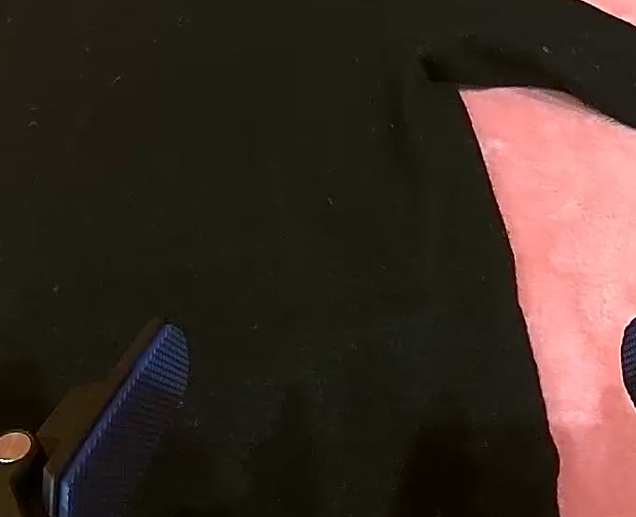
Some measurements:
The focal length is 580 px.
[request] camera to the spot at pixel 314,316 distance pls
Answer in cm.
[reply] approx. 19.2 centimetres
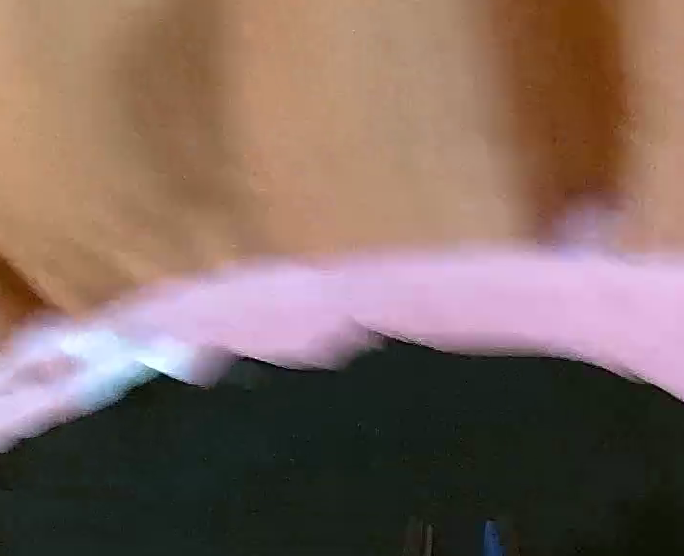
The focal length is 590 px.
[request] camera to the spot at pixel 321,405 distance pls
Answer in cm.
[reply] approx. 25.6 centimetres
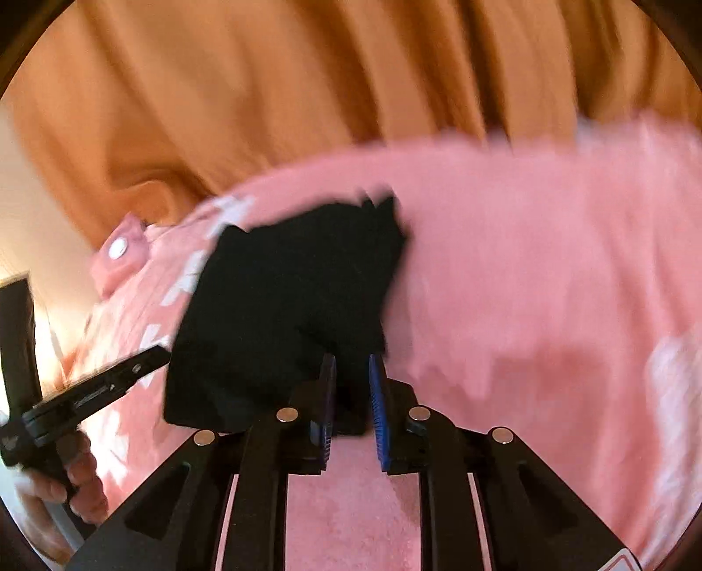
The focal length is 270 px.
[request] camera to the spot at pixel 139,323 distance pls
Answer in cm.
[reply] approx. 28.4 centimetres
